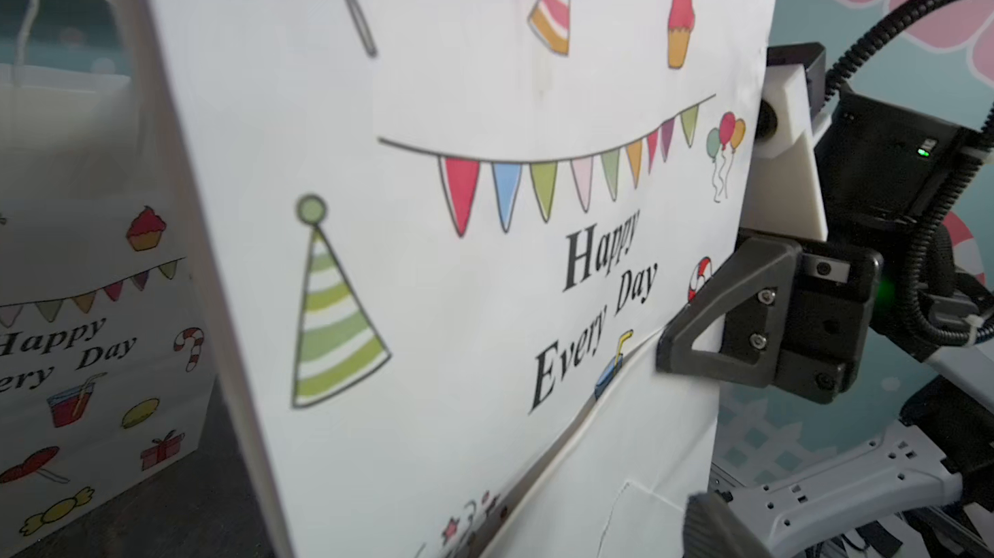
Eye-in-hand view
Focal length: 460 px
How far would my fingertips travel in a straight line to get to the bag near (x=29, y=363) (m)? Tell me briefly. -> The separation between the fingertips and the bag near (x=29, y=363) measures 0.304 metres.
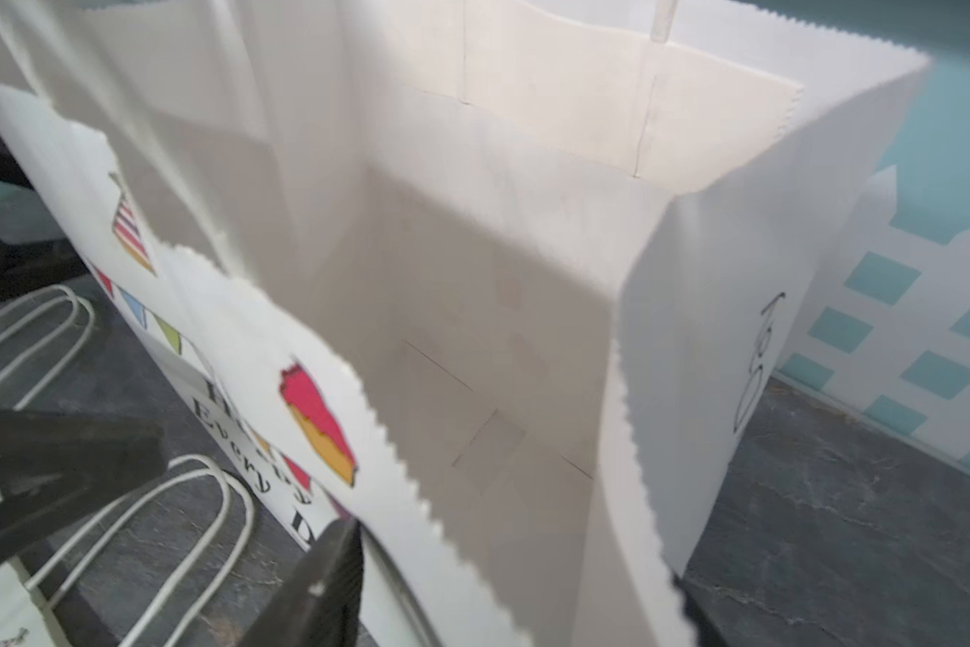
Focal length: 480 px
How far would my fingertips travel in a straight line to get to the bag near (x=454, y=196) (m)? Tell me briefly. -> The separation between the fingertips and the bag near (x=454, y=196) measures 0.161 metres.
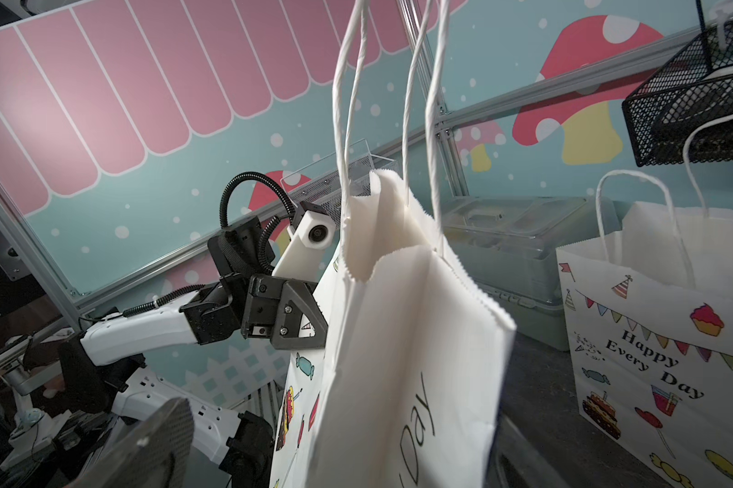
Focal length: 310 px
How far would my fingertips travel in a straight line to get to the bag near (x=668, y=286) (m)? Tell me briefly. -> The separation between the fingertips and the bag near (x=668, y=286) measures 0.357 metres.
